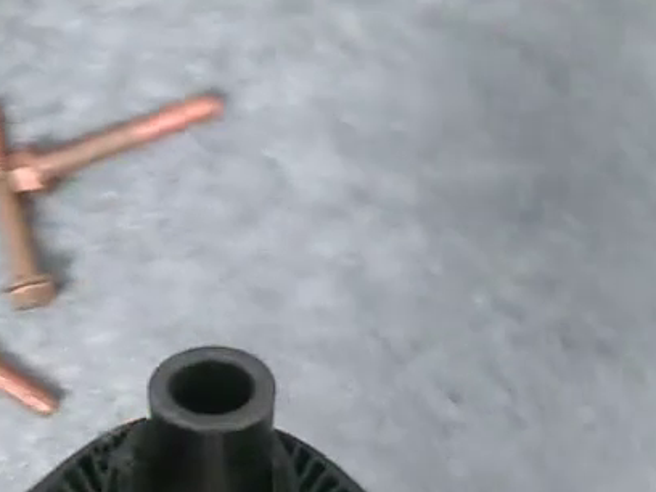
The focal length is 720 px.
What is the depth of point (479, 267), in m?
0.261
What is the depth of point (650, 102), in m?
0.255
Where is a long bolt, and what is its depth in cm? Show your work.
Pixel: (34, 171)
Endpoints: (10, 177), (222, 110)
Span in the image = sqrt((222 - 10)^2 + (177 - 110)^2) = 222 px
True span ≈ 7.7 cm
Depth = focal length * true span / span in the image = 720 * 7.7 / 222 = 25.0 cm
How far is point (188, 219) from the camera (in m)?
0.264
